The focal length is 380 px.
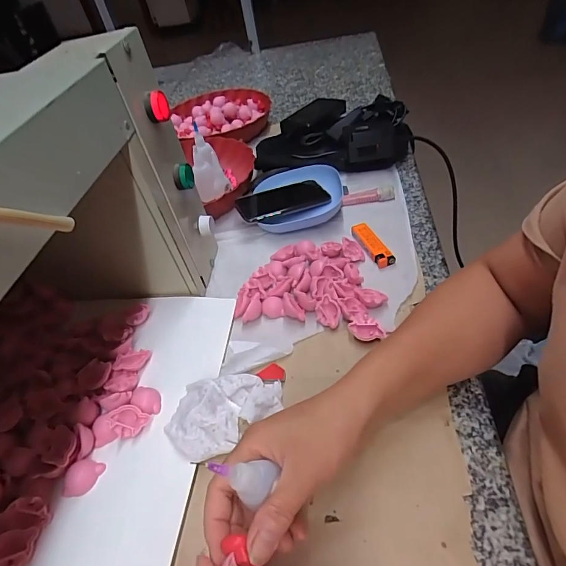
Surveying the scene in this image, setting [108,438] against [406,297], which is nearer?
[108,438]

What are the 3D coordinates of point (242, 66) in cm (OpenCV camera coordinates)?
(-12.6, -67.4, 118.3)

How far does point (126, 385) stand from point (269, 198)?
0.342m

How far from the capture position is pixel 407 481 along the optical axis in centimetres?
31.0

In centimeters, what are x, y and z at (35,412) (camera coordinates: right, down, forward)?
(-23.1, 12.1, 35.5)

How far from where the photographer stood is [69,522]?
1.043 feet

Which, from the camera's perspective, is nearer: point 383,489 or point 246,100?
point 383,489

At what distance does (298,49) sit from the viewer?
3.840 feet

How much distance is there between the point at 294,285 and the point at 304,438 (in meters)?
0.230

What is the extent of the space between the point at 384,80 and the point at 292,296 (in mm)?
694

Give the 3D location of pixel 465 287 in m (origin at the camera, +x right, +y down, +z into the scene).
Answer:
(0.168, 0.004, 0.353)

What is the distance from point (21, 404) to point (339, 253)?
0.381m

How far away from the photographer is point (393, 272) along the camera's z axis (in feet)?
1.536

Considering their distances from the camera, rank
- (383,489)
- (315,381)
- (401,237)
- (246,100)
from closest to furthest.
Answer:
1. (383,489)
2. (315,381)
3. (401,237)
4. (246,100)

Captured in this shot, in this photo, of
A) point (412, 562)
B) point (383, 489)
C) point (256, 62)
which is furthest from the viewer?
point (256, 62)

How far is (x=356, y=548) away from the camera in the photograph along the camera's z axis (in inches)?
11.18

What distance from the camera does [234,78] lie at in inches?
45.24

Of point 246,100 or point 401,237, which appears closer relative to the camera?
point 401,237

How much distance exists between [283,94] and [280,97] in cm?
2.9

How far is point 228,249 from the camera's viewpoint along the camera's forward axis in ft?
1.821

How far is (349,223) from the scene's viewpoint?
54.9 centimetres

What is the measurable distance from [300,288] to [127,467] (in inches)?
10.00

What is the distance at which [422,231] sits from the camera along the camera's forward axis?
0.516 metres
